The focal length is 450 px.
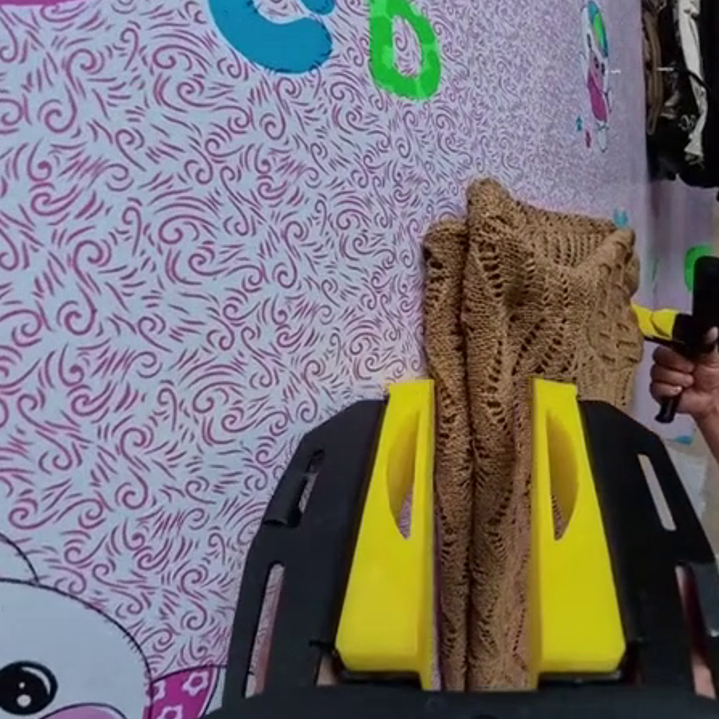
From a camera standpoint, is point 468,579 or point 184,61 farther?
point 468,579

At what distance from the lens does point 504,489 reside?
0.171 meters

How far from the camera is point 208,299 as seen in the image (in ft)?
0.352

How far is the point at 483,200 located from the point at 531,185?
0.341 ft

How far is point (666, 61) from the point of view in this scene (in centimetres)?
46.5

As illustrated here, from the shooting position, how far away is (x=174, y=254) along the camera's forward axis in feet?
0.327

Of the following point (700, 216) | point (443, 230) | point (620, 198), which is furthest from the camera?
point (700, 216)

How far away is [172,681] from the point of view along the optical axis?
3.92 inches

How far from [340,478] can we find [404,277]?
0.088m

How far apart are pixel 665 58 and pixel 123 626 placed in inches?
30.60

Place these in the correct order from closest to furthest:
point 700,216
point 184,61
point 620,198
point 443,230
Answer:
point 184,61
point 443,230
point 620,198
point 700,216

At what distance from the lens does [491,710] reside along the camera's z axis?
0.044 metres

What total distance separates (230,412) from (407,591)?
6.5cm

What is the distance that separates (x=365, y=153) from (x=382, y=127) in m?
0.013

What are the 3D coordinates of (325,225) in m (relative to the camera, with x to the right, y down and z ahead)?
(-0.011, -0.038, 0.132)

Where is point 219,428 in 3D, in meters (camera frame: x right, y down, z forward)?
(-0.035, 0.016, 0.112)

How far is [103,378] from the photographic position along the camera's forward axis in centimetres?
9.0

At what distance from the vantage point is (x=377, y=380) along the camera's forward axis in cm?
15.6

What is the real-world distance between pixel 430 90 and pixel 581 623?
0.578ft

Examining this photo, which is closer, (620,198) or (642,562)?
(642,562)

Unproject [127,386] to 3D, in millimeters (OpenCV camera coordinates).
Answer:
(-50, 5, 94)

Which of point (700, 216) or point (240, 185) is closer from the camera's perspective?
point (240, 185)

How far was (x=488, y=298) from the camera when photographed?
0.496ft
